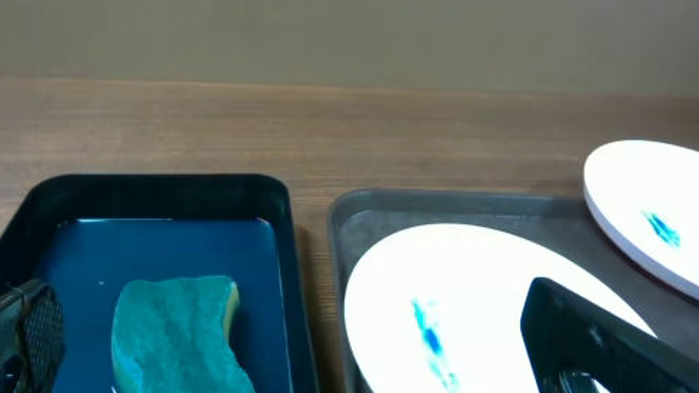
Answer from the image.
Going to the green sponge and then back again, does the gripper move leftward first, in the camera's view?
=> yes
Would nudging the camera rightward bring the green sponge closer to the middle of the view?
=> no
